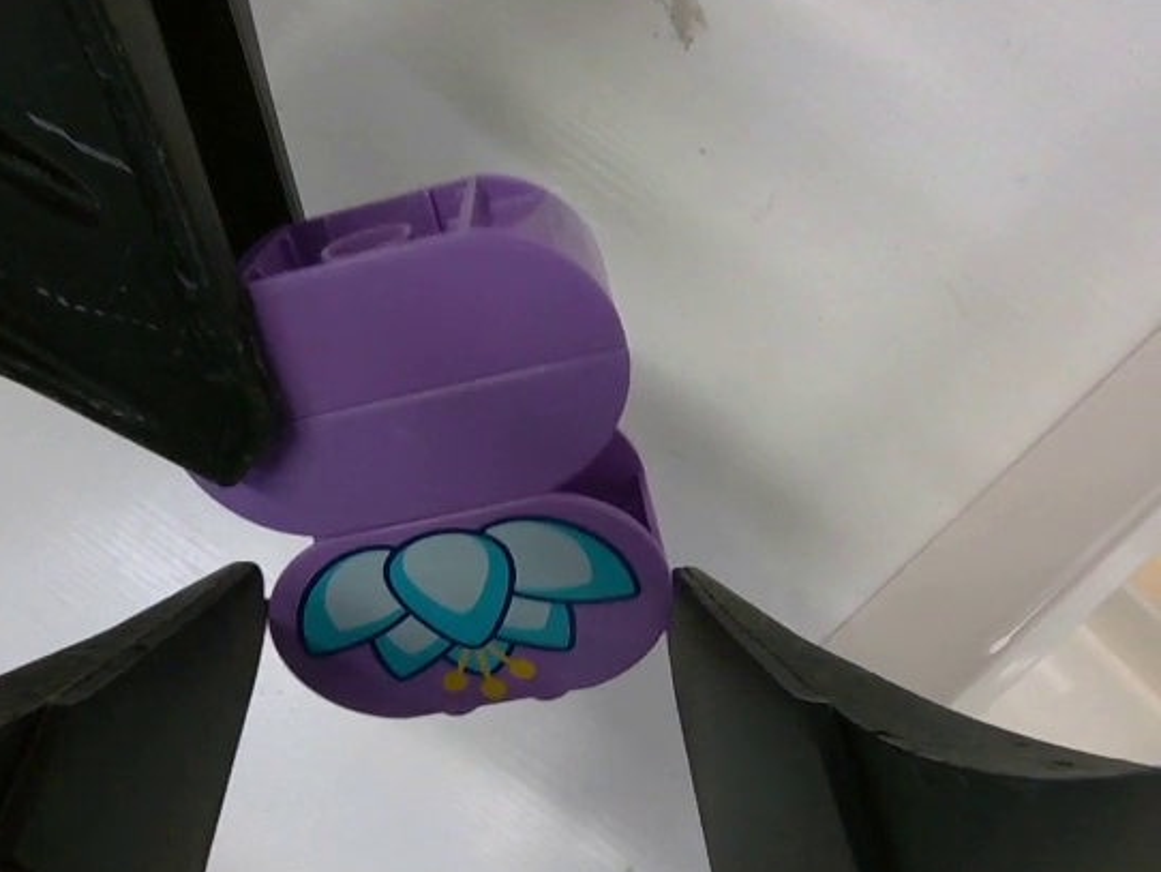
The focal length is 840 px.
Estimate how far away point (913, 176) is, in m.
0.26
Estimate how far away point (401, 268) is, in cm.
10.4
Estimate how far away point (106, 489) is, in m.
0.29
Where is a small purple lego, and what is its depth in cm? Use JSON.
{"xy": [463, 483], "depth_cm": 12.3}
